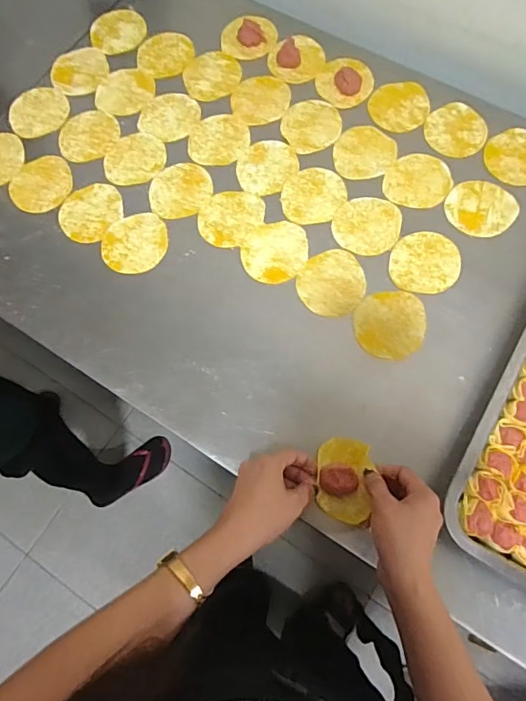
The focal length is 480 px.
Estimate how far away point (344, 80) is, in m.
0.68
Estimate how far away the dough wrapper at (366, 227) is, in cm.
61.0
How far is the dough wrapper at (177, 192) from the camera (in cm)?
63.9
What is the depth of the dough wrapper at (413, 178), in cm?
63.0
